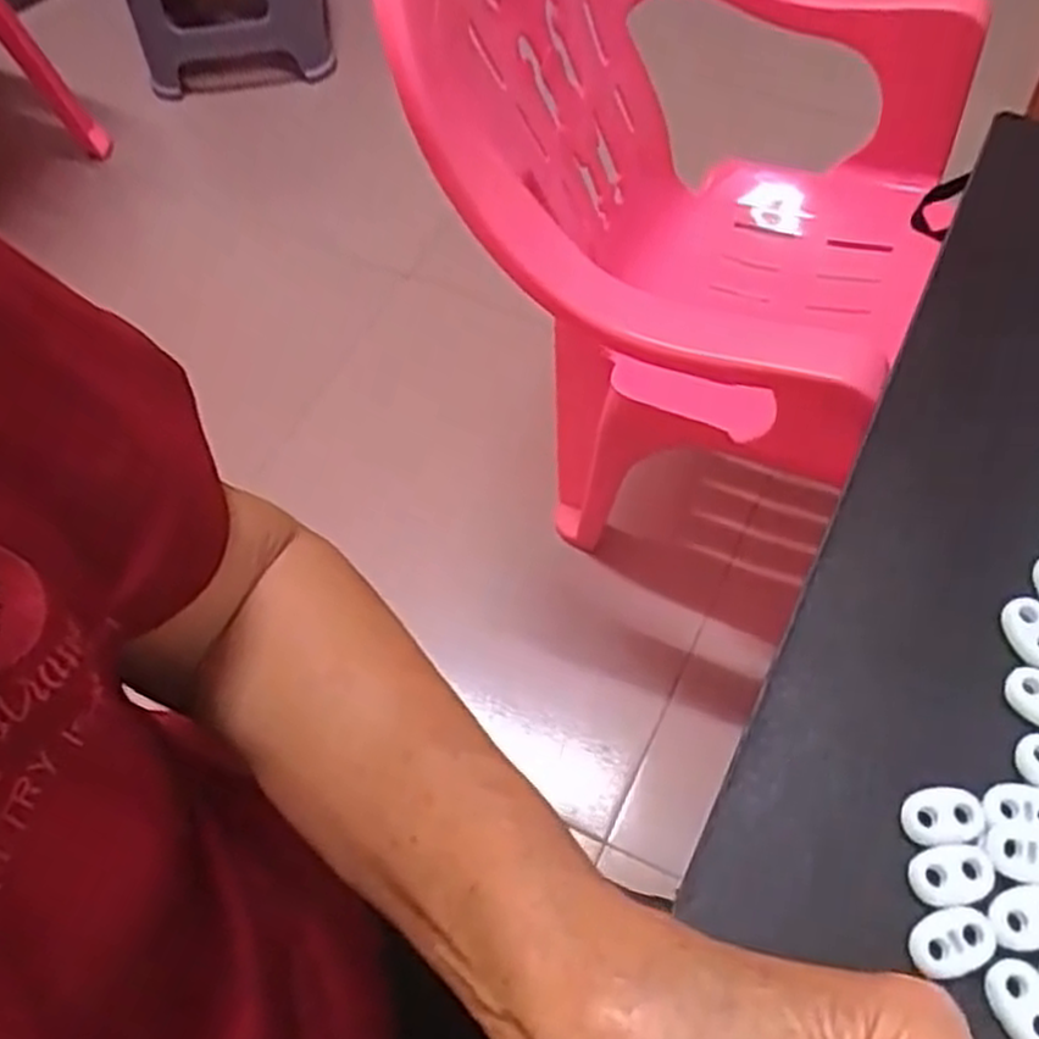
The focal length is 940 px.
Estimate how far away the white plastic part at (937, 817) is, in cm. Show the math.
Edges: (899, 817), (985, 817)
True size ≈ 2.4 cm
Size in pixels = 985 - 899 = 86 px
Depth = focal length · true size / size in pixels = 940 · 2.4 / 86 = 26.2 cm
